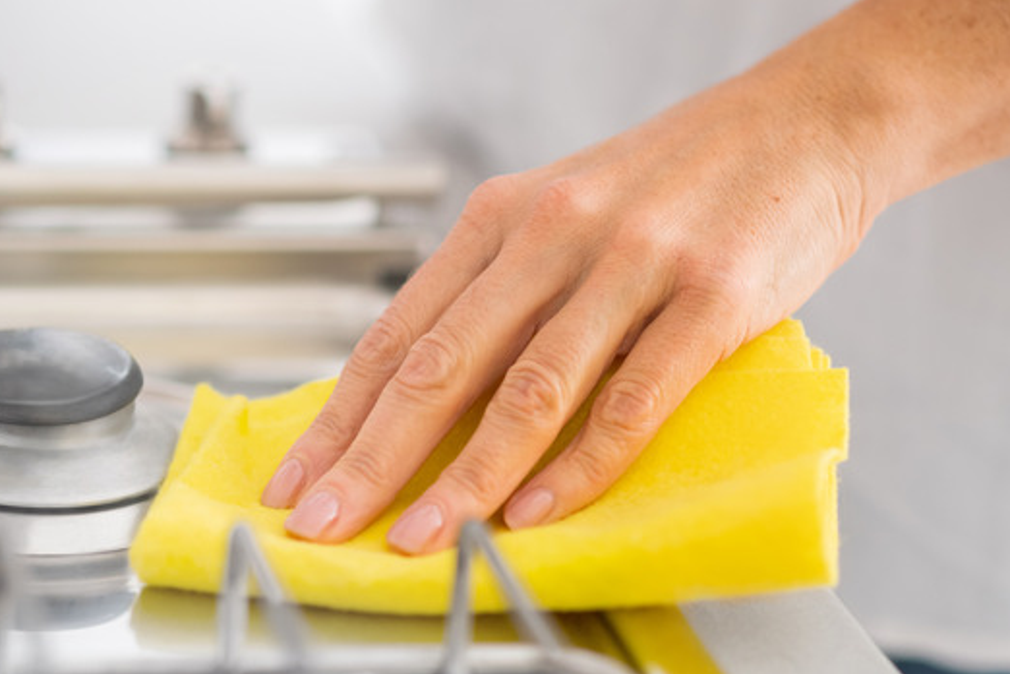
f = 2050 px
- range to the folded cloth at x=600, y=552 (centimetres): 49.5
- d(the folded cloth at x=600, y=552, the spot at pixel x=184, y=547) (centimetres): 10.1
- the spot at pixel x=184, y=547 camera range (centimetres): 50.1
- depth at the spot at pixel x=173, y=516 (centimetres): 50.8
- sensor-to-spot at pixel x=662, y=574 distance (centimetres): 49.2
